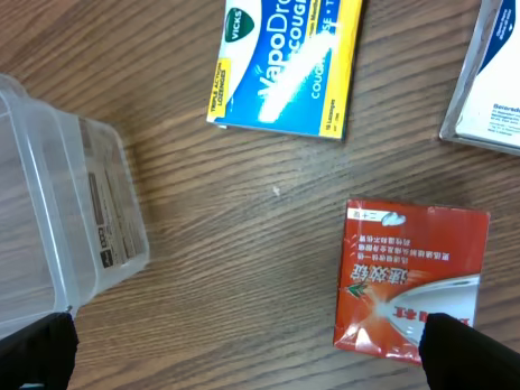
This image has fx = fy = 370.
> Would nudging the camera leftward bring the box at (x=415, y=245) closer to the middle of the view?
no
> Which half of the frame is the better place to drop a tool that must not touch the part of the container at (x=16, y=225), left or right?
right
